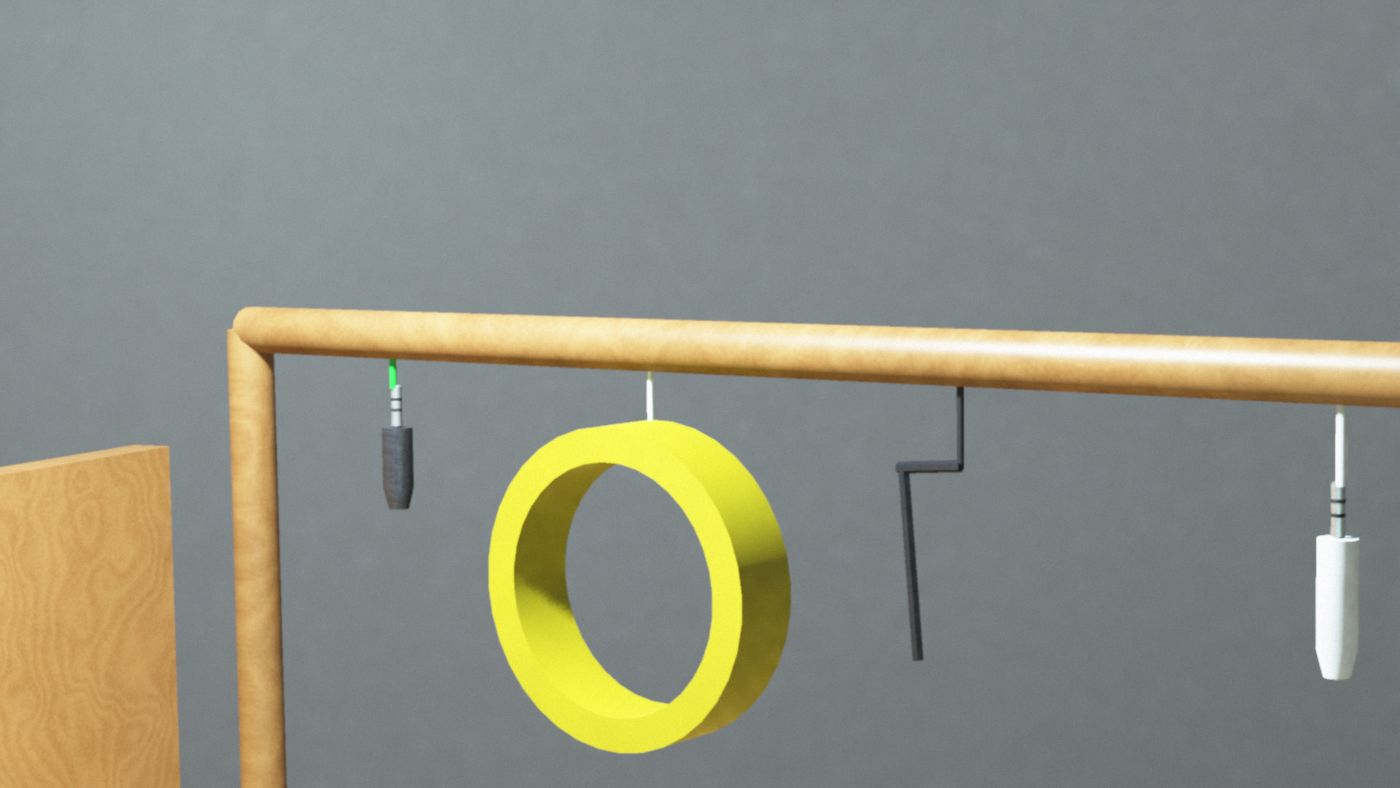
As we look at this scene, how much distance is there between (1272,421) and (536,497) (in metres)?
3.327

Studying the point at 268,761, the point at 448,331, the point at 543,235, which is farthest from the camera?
the point at 543,235

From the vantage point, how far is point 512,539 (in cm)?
74.1

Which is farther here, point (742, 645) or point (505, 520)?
point (505, 520)

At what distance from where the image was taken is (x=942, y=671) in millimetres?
3865

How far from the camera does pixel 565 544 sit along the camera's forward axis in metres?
0.759

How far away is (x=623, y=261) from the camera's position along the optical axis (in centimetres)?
373.1

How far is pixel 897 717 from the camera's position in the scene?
3860mm

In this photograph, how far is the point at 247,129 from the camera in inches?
142.76

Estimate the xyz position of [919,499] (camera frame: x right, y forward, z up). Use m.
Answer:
(0.344, 3.836, -0.165)

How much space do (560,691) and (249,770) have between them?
0.170 m

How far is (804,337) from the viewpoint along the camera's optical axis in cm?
68.9

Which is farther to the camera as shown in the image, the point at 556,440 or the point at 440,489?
the point at 440,489

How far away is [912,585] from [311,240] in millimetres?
3057

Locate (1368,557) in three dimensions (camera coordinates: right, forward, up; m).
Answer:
(1.082, 3.963, -0.265)

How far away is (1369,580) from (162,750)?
3108 millimetres

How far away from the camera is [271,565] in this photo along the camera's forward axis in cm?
84.8

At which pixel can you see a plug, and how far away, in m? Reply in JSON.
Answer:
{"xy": [1337, 594], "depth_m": 0.597}
